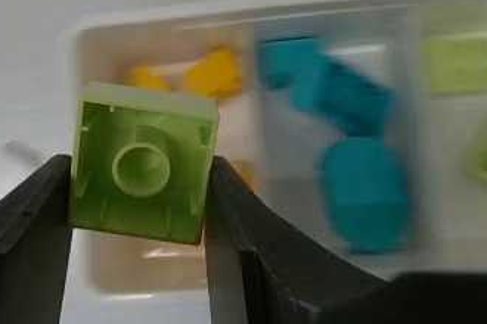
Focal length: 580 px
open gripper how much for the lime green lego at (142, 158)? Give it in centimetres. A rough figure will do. 3cm
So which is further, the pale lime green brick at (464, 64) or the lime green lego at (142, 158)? the pale lime green brick
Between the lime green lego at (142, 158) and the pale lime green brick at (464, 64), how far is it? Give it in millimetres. 285mm
